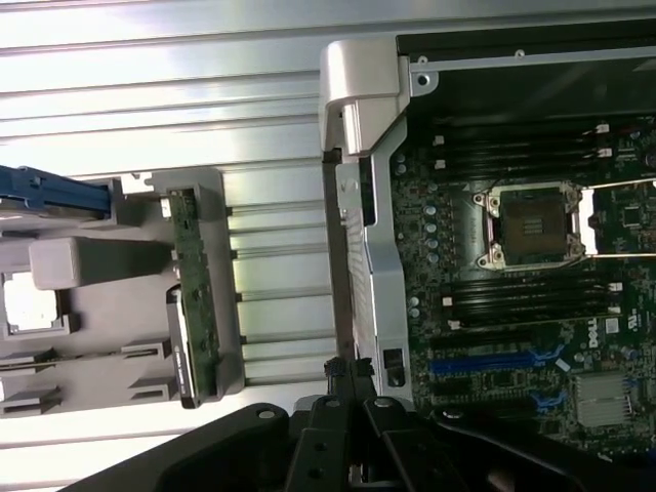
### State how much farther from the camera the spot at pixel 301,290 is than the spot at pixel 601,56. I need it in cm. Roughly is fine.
17 cm

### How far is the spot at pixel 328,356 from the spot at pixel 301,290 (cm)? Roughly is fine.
7 cm

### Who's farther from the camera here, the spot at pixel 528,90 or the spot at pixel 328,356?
the spot at pixel 328,356

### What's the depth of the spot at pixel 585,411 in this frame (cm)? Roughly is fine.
36 cm

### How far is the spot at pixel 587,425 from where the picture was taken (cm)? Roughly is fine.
36 cm

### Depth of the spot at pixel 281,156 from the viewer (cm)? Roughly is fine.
37 cm

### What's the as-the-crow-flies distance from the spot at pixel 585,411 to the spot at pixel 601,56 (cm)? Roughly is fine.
30 cm

